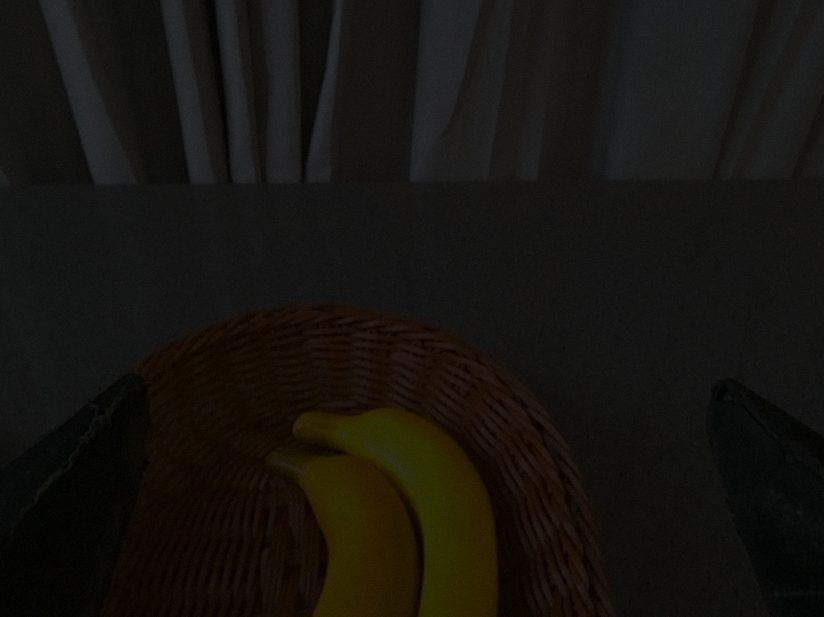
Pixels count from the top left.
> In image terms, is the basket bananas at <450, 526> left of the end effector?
Nope.
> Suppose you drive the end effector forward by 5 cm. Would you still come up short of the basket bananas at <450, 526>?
Yep.
